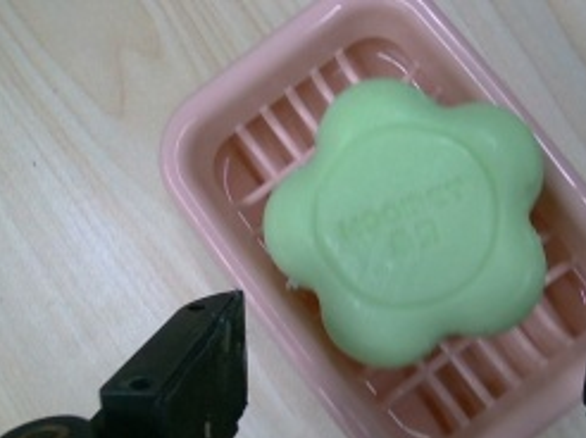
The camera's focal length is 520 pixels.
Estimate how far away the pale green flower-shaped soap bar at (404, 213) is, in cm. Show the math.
Physical size ~ 6.0 cm
Edges: (404, 86), (404, 363)
Size in pixels = 363 - 86 = 277 px
Depth = focal length * physical size / size in pixels = 520 * 6.0 / 277 = 11.3 cm
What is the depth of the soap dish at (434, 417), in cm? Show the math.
Physical size ~ 12.0 cm
Edges: (259, 46), (551, 419)
Size in pixels = sqrt((551 - 259)**2 + (419 - 46)**2) = 474 px
Depth = focal length * physical size / size in pixels = 520 * 12.0 / 474 = 13.2 cm
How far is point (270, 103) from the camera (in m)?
0.145
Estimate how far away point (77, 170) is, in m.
0.170
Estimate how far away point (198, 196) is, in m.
0.133
